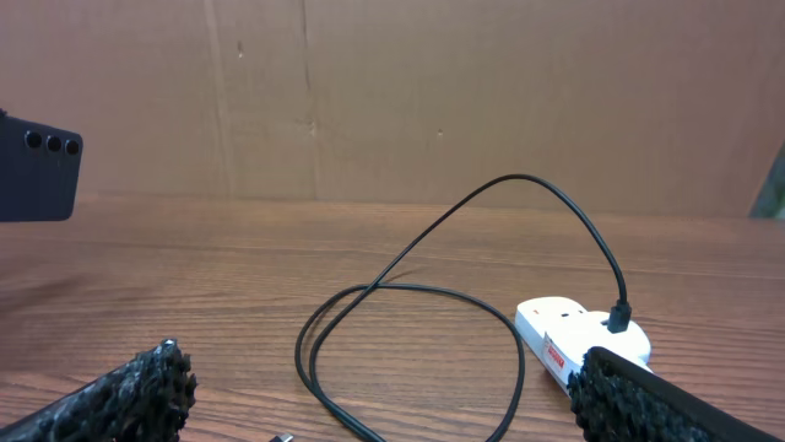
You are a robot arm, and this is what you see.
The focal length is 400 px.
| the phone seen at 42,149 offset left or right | 30 cm left |
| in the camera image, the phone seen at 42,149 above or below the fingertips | above |
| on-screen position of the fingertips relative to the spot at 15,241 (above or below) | below |
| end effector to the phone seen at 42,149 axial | 26 cm |
